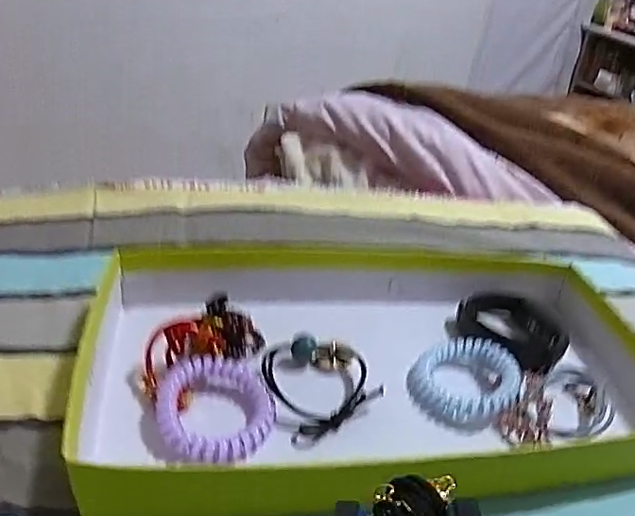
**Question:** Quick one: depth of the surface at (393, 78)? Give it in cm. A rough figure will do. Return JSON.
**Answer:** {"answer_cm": 172}

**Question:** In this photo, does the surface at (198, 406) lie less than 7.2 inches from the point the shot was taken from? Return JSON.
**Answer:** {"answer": false}

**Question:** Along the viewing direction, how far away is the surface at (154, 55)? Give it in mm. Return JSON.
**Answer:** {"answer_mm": 1245}

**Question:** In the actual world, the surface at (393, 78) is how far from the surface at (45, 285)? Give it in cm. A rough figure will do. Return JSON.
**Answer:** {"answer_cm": 155}

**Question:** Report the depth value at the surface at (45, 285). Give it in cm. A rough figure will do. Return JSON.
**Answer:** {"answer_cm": 33}

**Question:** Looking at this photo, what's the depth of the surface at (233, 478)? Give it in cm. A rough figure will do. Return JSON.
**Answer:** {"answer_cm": 19}

